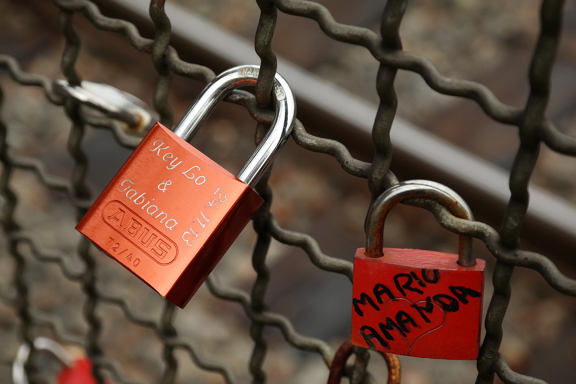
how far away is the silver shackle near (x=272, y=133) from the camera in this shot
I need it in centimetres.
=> Estimated at 26 centimetres.
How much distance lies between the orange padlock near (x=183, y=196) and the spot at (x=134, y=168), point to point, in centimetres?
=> Estimated: 2 centimetres.
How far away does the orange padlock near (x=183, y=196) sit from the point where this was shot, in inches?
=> Roughly 10 inches from the viewpoint.
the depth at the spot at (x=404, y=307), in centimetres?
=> The depth is 25 centimetres.
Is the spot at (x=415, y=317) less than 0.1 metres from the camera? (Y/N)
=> N.
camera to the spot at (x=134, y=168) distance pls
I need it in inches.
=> The spot at (x=134, y=168) sits about 11 inches away.
